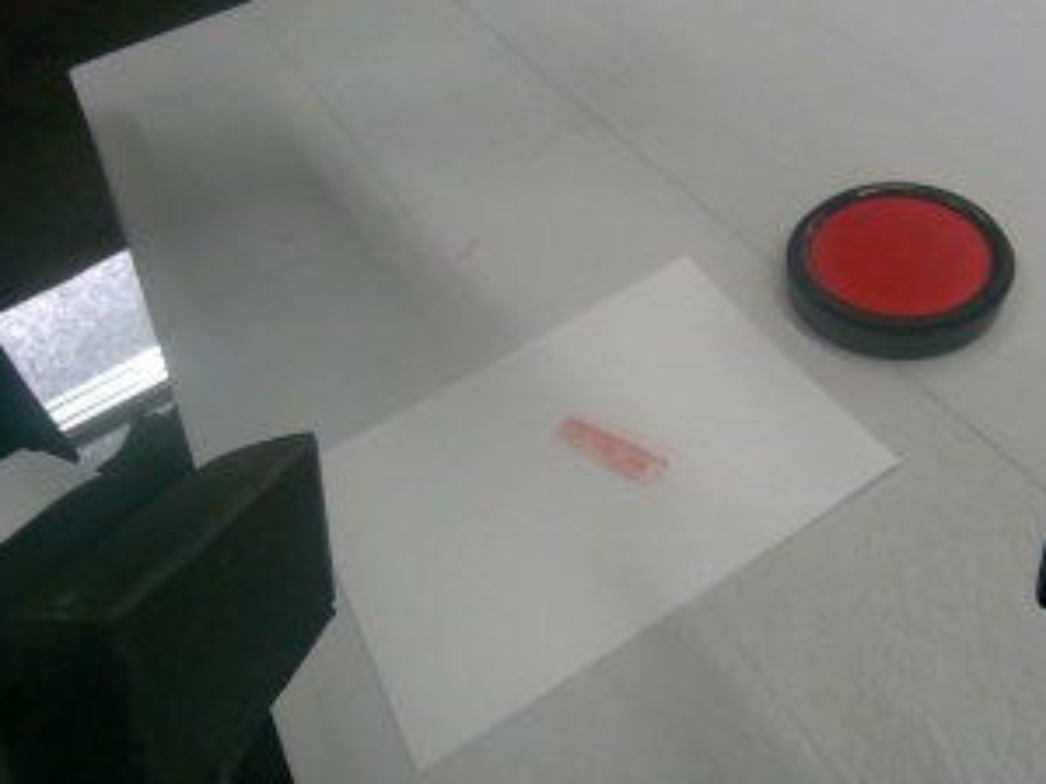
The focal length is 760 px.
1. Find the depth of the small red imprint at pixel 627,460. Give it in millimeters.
Seen from the camera, the small red imprint at pixel 627,460 lies at a depth of 224 mm.
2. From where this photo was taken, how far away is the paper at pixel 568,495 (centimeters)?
In camera coordinates, the paper at pixel 568,495 has a depth of 22.0 cm.
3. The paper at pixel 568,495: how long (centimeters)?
Judging from the image, the paper at pixel 568,495 is about 14.7 cm long.
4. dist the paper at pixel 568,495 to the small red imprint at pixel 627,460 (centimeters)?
Going straight from the paper at pixel 568,495 to the small red imprint at pixel 627,460 covers 2.0 cm.
